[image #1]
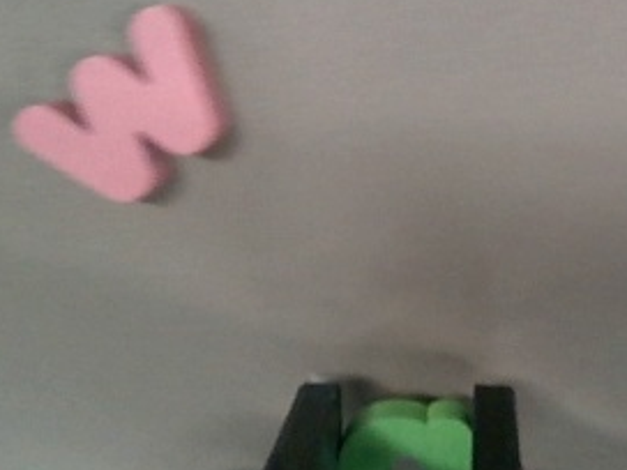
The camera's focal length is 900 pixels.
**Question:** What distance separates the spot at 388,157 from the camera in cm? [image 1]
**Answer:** 15.9 centimetres

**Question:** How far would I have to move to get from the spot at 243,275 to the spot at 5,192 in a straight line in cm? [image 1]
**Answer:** 4.7 centimetres

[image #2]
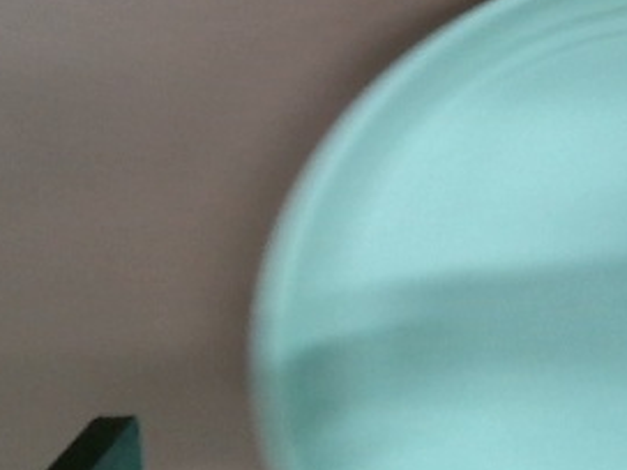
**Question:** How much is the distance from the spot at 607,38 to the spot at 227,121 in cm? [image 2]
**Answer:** 9.5 centimetres

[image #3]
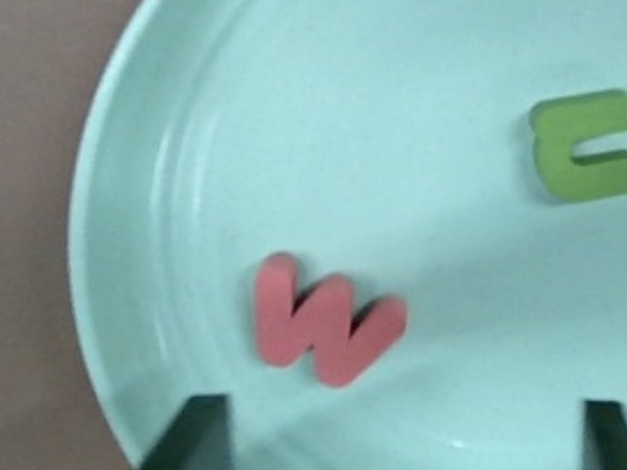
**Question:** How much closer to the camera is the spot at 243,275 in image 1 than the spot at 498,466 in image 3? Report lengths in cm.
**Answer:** 5.9 centimetres

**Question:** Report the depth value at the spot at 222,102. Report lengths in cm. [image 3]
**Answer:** 19.9 centimetres

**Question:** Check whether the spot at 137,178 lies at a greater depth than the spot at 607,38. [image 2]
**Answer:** Yes

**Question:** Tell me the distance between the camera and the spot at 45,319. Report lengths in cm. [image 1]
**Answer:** 18.2 centimetres

